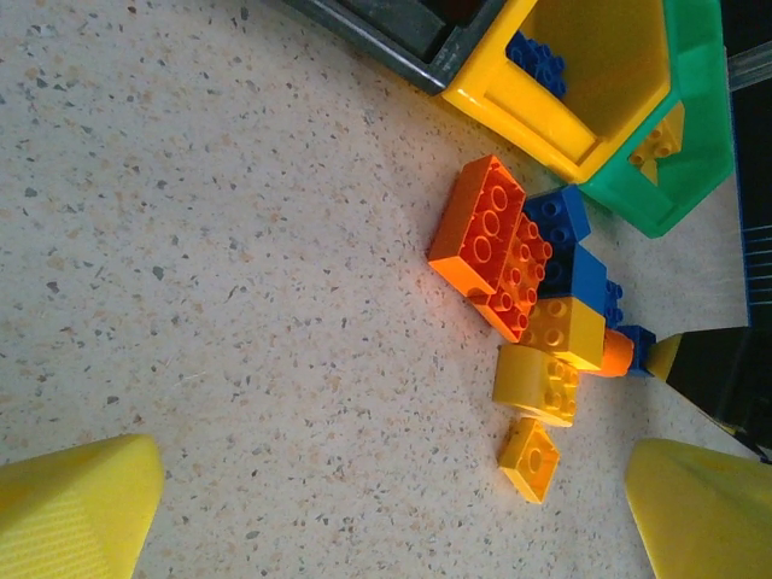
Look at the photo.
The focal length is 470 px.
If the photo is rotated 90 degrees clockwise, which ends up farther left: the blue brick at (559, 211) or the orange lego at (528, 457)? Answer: the orange lego
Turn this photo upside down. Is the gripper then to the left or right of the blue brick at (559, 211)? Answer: right
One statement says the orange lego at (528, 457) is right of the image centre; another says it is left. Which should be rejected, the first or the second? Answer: the second
